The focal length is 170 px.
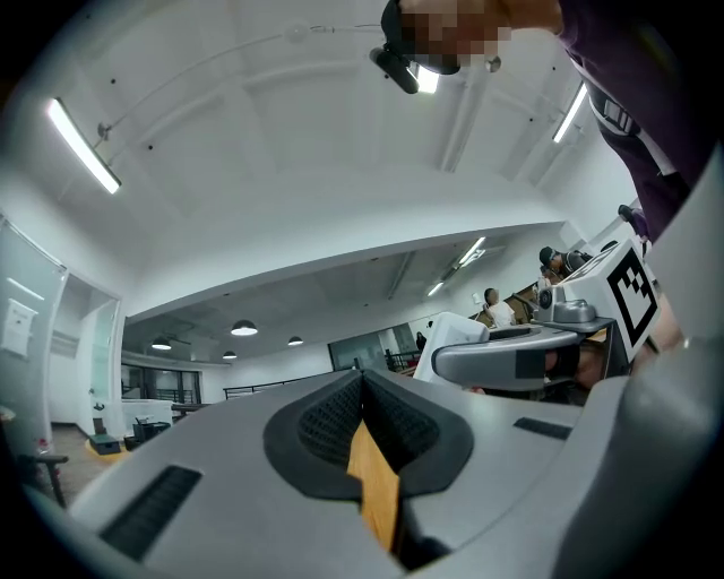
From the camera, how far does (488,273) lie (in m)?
5.78

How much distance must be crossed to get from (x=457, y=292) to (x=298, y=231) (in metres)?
7.63

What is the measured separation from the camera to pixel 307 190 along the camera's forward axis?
7.286ft

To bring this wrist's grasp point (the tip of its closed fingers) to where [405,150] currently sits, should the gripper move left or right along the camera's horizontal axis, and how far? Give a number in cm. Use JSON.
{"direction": "right", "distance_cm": 72.2}

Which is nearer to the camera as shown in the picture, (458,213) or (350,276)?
(458,213)

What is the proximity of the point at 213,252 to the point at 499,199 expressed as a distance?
15.111 feet

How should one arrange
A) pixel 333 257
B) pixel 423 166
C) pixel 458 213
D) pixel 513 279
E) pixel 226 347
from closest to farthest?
pixel 333 257, pixel 458 213, pixel 423 166, pixel 513 279, pixel 226 347

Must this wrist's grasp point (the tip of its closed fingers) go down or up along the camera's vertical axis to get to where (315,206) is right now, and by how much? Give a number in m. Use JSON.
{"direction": "up", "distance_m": 1.138}

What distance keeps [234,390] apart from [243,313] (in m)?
4.24

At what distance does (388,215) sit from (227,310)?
566.6 cm

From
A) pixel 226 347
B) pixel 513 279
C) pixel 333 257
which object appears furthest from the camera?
pixel 226 347

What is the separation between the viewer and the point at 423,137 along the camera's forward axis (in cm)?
223.1

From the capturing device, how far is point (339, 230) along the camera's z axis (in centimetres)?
190.7

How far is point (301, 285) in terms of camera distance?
16.240 feet

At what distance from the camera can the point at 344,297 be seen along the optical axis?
649.4cm

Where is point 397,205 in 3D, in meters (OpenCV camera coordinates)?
(0.463, -1.117, 2.123)

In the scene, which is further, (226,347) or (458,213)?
(226,347)

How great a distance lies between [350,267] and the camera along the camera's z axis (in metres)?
4.88

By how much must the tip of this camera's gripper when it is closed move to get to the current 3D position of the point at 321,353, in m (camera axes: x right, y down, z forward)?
(-1.743, 2.689, 6.743)

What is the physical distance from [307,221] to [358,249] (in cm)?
76.8

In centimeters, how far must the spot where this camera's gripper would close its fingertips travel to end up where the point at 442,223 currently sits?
235.5

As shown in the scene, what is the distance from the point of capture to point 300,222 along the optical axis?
1952 millimetres

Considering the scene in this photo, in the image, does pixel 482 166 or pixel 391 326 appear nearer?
pixel 482 166

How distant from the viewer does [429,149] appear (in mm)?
2442

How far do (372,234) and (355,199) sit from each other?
2.192 feet

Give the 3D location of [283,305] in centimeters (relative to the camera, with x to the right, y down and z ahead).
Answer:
(-280.0, 60.8, 567.8)

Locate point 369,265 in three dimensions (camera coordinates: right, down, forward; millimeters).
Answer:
(192, -704, 5047)
